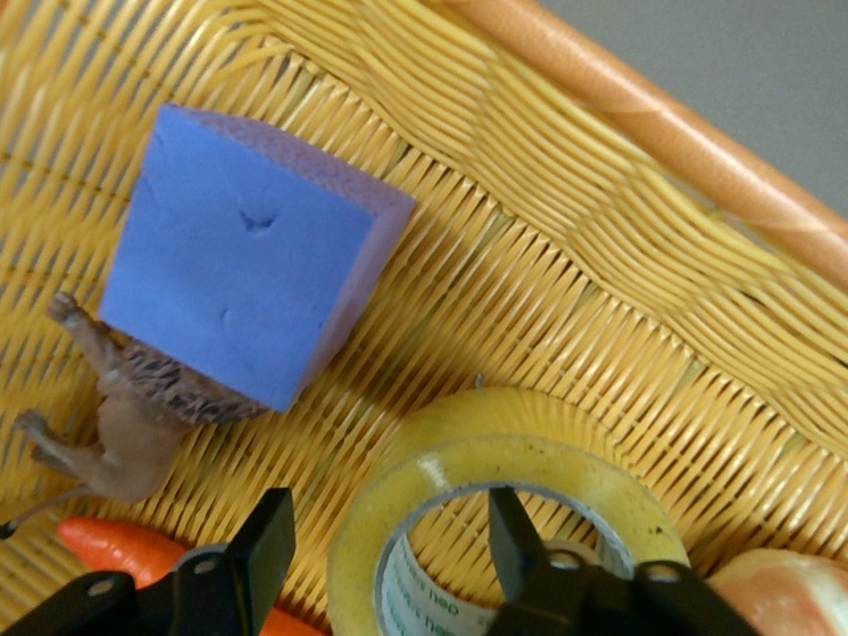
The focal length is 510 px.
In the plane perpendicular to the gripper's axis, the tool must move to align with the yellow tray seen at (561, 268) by 5.8 centimeters to the right and 7.6 centimeters up.
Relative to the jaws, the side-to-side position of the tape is 2.6 centimeters to the right.
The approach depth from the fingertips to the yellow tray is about 2.4 centimeters.
